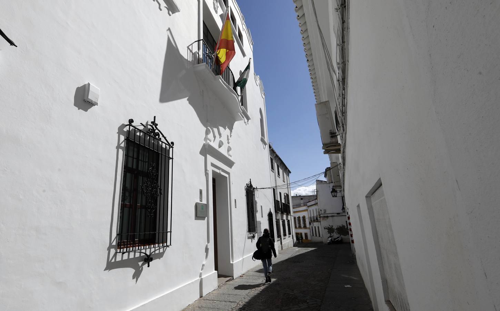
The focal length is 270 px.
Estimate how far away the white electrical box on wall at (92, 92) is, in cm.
343.9
